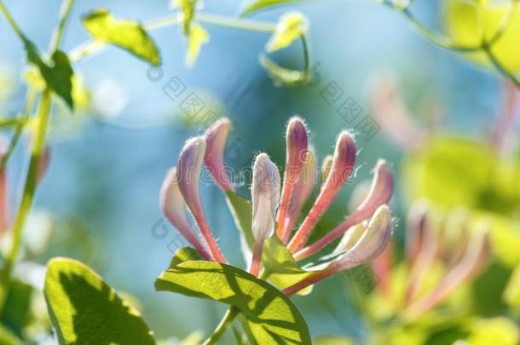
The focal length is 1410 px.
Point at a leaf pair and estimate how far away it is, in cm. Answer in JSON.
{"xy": [54, 71], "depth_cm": 37.5}
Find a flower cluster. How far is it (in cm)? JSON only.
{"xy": [285, 200], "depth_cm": 36.1}
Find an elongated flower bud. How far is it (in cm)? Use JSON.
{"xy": [192, 188], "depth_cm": 35.4}
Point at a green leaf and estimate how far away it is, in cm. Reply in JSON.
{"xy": [122, 35], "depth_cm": 38.9}
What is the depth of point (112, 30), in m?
0.390
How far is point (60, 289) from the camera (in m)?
0.348
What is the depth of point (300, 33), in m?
0.400
